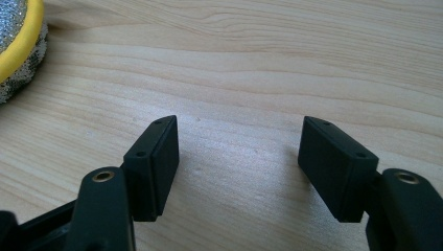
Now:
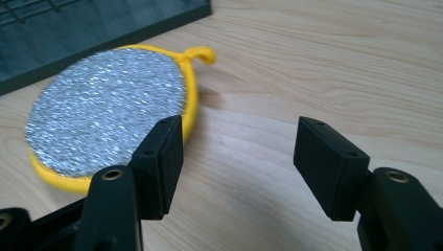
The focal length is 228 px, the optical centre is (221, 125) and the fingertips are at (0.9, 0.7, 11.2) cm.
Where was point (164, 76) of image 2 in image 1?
out of view
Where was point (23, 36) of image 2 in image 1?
out of view
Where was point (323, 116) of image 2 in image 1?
[201, 39]
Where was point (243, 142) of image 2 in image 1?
[112, 72]
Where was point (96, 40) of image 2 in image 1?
out of view
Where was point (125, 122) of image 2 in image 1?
out of view
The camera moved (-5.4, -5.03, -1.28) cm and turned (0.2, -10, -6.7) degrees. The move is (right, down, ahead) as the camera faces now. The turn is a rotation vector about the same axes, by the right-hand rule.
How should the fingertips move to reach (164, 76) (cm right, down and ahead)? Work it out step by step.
Match in image 1: out of view, so can't triangulate
Depth by eye ~ 15.5 cm
Right of the camera = (x - centre x) * depth / focal length = (164 - 221) * 15.5 / 228 = -3.9 cm
Down from the camera = (y - centre y) * depth / focal length = (76 - 125) * 15.5 / 228 = -3.3 cm
Offset = (right, down, depth) - fingertips = (-3.9, -3.3, 15.5) - (0.9, 0.7, 11.2) = (-4.8, -4.0, 4.3) cm
Is that point where the fingertips would close? no
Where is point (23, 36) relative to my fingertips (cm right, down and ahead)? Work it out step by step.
Match in image 1: out of view, so can't triangulate
Depth by eye ~ 21.8 cm
Right of the camera ~ -19.1 cm
Down from the camera ~ -8.6 cm
Offset = (right, down, depth) - fingertips = (-19.1, -8.6, 21.8) - (0.9, 0.7, 11.2) = (-20.0, -9.3, 10.6) cm
Is that point where the fingertips would close? no
